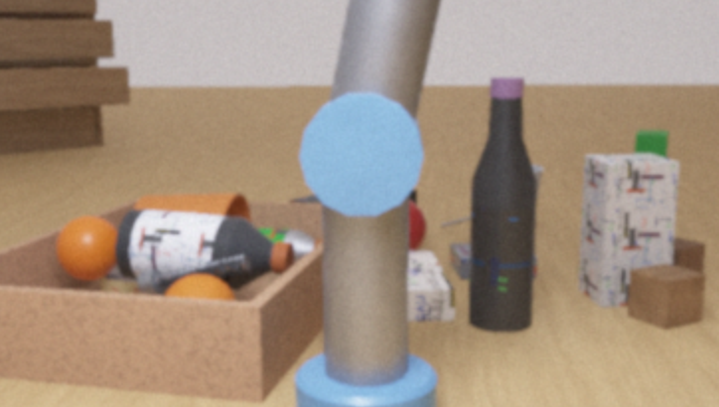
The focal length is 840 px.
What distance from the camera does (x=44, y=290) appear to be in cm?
65.5

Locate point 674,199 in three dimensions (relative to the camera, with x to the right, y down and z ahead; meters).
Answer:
(0.310, -0.003, 0.835)

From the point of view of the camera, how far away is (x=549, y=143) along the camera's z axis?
2215mm

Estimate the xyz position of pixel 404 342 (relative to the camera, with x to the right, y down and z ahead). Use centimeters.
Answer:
(3.0, 9.6, 57.7)

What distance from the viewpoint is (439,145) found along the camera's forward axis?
7.185 ft

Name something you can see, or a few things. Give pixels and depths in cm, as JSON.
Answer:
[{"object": "cube", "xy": [666, 296], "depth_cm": 77.6}, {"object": "bottle", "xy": [503, 219], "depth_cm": 75.7}]

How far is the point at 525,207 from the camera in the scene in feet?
2.489

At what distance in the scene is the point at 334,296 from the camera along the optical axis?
0.564m

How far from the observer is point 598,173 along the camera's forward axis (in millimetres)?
846

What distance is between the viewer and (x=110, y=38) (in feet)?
6.700

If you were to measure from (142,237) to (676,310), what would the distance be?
0.496 metres

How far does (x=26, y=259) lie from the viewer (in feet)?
2.662

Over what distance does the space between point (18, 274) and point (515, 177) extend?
47.6cm

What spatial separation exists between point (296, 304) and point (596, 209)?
13.29 inches

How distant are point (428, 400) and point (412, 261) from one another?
0.347 meters
